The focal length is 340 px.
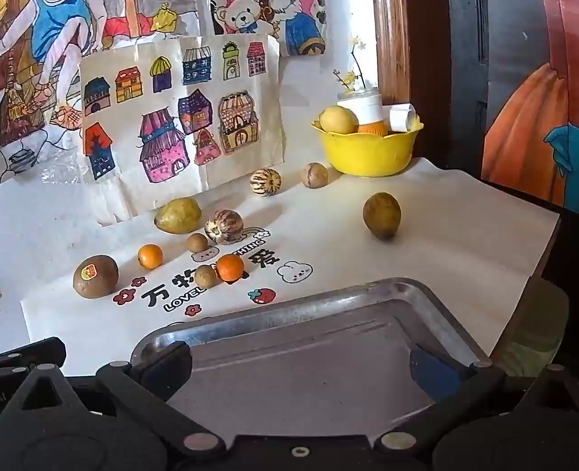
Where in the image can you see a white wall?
(27,205)

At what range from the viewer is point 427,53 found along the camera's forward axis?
24.70 inches

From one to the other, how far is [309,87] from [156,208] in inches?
14.89

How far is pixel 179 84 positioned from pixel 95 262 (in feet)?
0.95

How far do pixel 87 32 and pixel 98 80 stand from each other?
0.08 m

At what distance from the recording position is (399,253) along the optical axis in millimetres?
411

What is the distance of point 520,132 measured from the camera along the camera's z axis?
2.152ft

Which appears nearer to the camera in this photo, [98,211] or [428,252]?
[428,252]

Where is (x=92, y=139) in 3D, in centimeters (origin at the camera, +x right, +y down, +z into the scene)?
(-28.0, -14.3, 41.0)

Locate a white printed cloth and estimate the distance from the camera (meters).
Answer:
(454, 223), 0.455 meters

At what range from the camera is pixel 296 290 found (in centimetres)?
37.2

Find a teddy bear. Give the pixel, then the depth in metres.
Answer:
(242,16), 0.490 metres

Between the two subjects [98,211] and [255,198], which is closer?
[98,211]

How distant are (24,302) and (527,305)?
0.68 m

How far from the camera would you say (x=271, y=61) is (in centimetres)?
55.7

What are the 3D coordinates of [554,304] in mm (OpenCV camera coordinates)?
(617, 146, 597)

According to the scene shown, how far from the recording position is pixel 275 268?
411 millimetres

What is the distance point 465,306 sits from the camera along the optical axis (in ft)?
1.02

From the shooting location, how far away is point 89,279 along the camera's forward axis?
1.183ft

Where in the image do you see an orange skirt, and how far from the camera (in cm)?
(529,129), 63.3 cm

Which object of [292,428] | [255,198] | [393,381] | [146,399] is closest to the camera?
[146,399]
